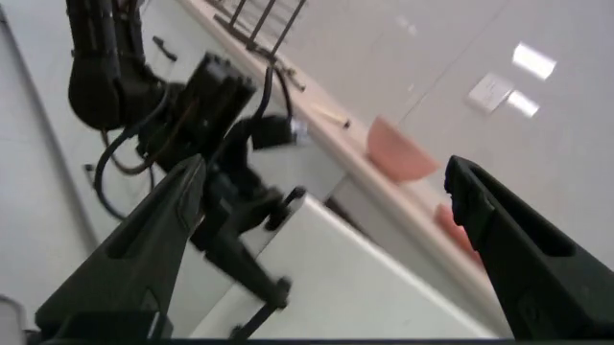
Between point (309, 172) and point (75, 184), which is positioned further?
point (75, 184)

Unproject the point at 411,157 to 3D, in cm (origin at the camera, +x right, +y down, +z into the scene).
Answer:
(17.3, -2.7, 50.3)

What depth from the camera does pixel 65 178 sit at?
1.091 m

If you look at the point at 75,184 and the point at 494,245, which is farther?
the point at 75,184

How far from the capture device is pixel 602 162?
74.9 centimetres

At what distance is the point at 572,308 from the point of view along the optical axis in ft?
0.203

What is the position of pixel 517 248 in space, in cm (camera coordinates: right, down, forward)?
(5.5, 1.9, 7.9)

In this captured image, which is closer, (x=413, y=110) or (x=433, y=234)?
(x=433, y=234)

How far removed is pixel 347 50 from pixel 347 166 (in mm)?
816

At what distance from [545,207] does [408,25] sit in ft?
2.216

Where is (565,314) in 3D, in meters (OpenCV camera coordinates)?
(0.054, 0.029, 0.064)

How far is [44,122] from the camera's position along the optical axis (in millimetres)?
1249

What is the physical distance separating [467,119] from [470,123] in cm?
1.4

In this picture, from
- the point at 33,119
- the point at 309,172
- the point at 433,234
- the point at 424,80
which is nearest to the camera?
the point at 433,234

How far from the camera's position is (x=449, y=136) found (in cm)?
94.3

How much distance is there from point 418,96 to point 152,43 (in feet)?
2.668

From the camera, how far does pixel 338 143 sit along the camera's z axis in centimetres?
48.3

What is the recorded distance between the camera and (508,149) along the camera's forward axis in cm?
85.5

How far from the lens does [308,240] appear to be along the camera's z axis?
264 mm

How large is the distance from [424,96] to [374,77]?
7.50 inches

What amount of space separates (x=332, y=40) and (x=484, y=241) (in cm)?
121.0

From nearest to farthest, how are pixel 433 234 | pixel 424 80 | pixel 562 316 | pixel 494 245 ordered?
1. pixel 562 316
2. pixel 494 245
3. pixel 433 234
4. pixel 424 80

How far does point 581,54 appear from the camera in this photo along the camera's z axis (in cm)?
77.0
